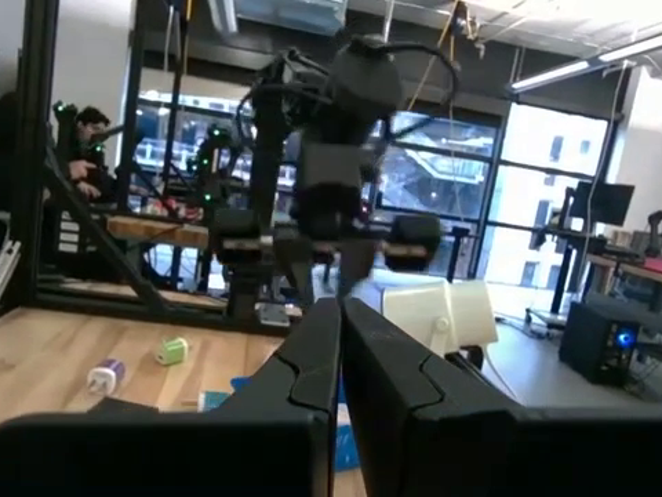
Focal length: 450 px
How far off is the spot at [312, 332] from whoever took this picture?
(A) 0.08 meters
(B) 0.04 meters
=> (A)
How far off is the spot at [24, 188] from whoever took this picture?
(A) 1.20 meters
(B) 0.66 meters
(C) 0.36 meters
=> (B)
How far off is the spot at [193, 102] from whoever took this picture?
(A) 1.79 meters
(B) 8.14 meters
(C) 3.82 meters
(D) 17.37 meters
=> (C)
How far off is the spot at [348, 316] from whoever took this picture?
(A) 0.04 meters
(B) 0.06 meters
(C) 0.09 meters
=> (C)
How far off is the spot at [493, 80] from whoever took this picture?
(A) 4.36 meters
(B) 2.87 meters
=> (A)
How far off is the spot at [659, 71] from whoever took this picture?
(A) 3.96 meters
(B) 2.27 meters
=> (A)
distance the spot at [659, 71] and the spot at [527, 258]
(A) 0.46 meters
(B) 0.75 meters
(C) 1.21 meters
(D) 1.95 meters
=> (D)
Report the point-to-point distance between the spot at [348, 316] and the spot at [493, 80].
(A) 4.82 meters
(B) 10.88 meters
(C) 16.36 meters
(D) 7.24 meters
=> (A)
